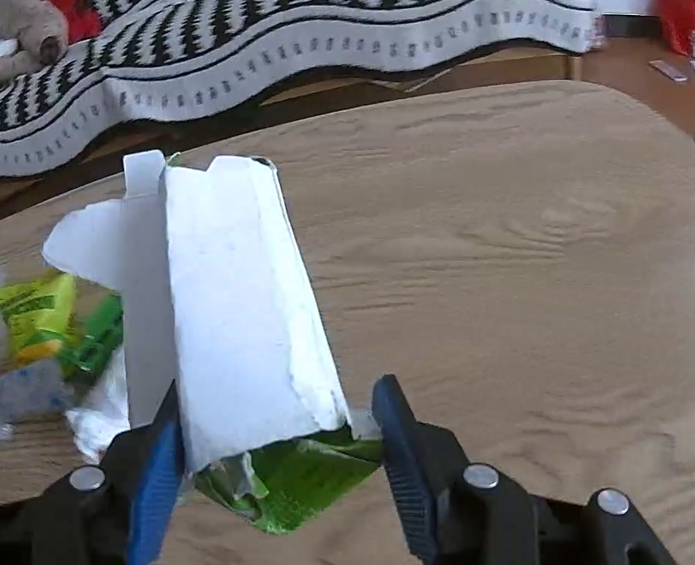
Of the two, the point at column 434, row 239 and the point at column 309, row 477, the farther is the point at column 434, row 239.
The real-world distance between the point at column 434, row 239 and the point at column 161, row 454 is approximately 0.246 meters.
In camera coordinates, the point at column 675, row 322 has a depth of 0.224 meters.
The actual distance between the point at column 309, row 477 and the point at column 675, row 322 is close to 0.243 meters.
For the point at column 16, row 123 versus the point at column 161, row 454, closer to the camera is the point at column 161, row 454.
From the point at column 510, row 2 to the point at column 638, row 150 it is 0.614 meters.
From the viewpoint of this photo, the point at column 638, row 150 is 0.329 meters away.
